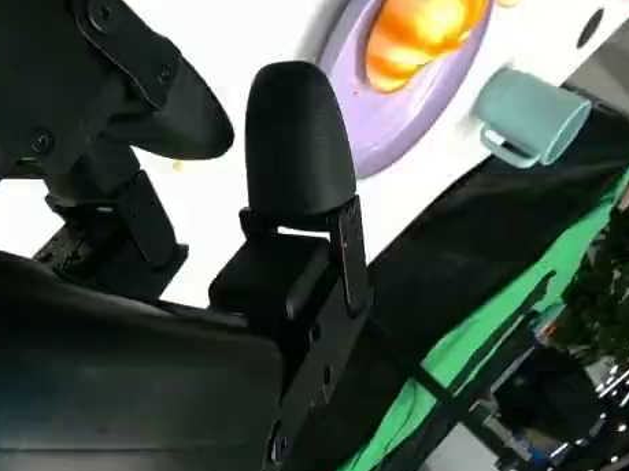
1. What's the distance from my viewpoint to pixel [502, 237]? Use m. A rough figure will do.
approx. 1.0 metres
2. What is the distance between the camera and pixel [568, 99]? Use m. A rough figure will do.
approx. 0.6 metres
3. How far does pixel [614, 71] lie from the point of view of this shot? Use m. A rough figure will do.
approx. 1.9 metres
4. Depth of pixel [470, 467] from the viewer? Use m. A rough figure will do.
approx. 1.7 metres
